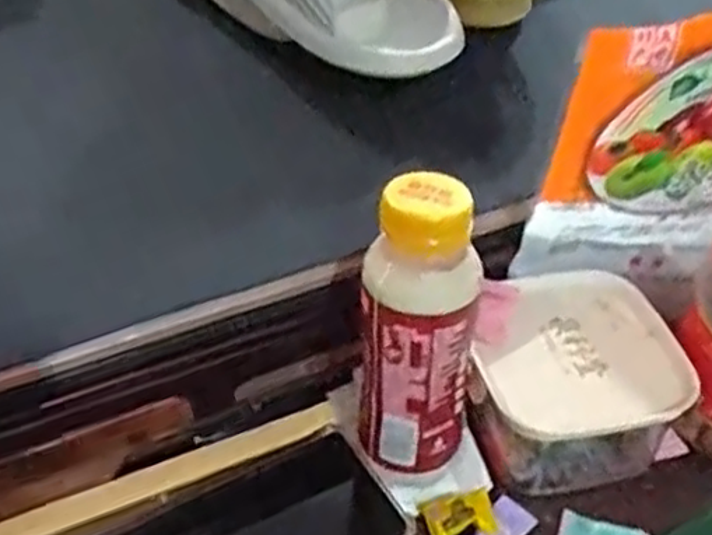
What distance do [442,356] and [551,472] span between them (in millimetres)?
114

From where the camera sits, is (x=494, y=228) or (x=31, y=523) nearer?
(x=31, y=523)

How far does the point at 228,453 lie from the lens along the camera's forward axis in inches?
18.95

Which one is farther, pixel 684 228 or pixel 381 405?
pixel 684 228

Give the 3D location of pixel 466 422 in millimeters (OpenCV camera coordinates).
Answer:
(59, 82, 472)

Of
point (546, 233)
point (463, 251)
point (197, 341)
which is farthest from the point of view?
point (546, 233)

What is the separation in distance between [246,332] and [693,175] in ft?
0.823

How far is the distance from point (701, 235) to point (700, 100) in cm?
11.1

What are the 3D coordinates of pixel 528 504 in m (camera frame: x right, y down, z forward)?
(0.091, 0.125, 0.469)

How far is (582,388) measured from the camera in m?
0.450

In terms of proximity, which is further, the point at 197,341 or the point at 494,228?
the point at 494,228

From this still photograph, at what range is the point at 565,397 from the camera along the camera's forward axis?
44.2 centimetres

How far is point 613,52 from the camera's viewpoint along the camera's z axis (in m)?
0.395

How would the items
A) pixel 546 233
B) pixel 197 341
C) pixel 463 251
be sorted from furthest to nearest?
pixel 546 233, pixel 197 341, pixel 463 251

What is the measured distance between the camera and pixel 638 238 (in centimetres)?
50.5

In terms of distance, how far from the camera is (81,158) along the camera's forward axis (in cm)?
57.9

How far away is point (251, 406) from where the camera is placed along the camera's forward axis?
0.493 m

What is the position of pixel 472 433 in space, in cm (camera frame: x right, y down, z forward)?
(6.2, 8.9, 47.2)

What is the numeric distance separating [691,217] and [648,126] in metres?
0.093

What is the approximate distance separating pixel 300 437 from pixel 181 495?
72 mm

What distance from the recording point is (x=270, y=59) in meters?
0.587

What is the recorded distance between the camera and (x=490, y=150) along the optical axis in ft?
2.536

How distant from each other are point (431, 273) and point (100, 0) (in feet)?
1.380
